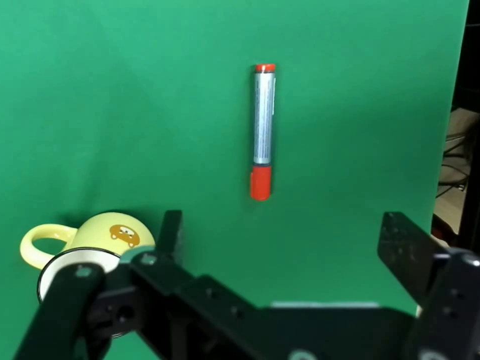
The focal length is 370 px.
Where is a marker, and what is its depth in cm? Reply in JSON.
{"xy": [265, 69], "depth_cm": 31.8}
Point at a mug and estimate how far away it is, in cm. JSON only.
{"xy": [111, 233], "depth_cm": 33.0}
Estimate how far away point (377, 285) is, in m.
0.41
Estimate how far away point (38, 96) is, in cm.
34.2
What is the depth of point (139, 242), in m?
0.34
